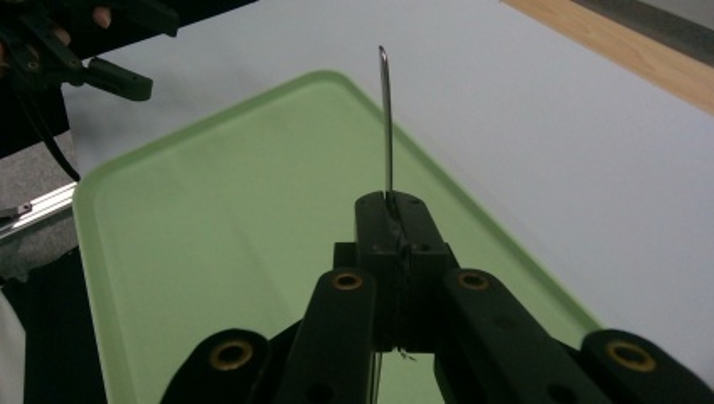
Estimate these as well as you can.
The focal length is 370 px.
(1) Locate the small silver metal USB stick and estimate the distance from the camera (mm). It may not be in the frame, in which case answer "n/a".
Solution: n/a
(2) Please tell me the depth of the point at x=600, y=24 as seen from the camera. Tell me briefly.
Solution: Roughly 437 millimeters from the viewpoint.
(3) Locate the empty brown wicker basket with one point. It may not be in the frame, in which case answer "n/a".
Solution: n/a
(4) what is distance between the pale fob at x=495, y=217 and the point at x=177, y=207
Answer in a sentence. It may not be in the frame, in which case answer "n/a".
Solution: n/a
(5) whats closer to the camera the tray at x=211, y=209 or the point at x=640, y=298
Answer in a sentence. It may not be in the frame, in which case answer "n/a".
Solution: The point at x=640, y=298 is in front.
